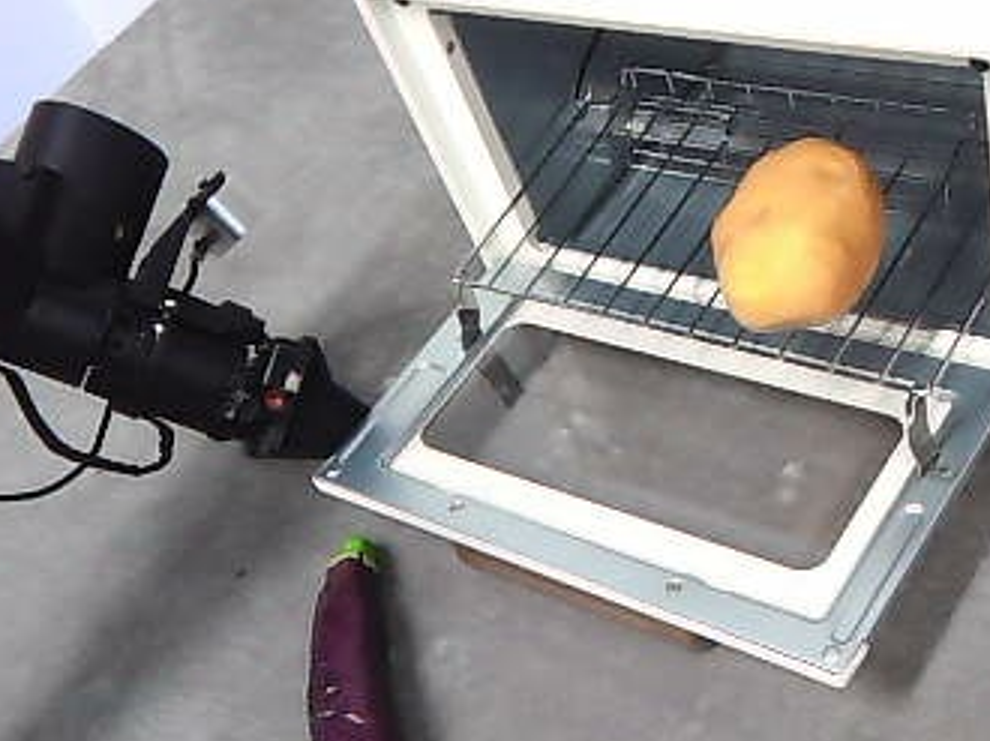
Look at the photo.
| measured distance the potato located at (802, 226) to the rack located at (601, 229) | 8 inches |
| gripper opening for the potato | 3 inches |
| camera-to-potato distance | 20 inches |
